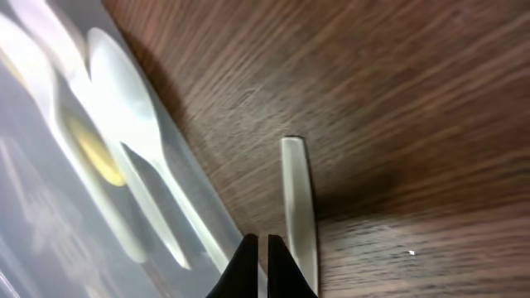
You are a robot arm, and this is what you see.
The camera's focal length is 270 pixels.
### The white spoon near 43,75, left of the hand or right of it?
left

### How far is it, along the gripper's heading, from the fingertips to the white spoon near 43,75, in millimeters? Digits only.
65

